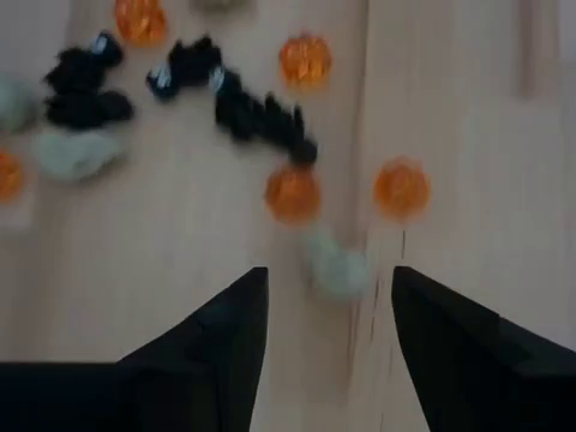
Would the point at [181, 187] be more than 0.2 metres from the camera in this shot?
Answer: no
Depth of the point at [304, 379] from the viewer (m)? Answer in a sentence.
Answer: The camera is separated from the point at [304, 379] by 0.157 metres.
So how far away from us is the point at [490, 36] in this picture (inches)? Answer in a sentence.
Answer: Along the camera's viewing axis, the point at [490, 36] is 7.2 inches out.
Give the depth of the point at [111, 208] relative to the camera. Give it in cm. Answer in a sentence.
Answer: The point at [111, 208] appears at a camera distance of 16.5 centimetres.
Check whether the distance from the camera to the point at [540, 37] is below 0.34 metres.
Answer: yes
